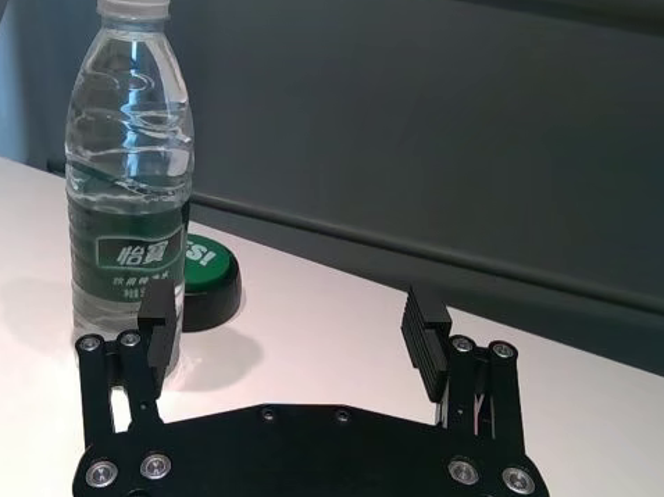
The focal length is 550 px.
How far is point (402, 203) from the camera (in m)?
0.841
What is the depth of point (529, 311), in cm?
80.2
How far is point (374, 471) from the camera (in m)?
0.103
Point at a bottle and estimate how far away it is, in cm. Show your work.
Position in the image: (129, 125)
Edges: (65, 151), (192, 151)
Size in the image = 192 - 65 = 127 px
Physical size: about 5.5 cm
Depth = focal length * physical size / size in the image = 550 * 5.5 / 127 = 23.8 cm
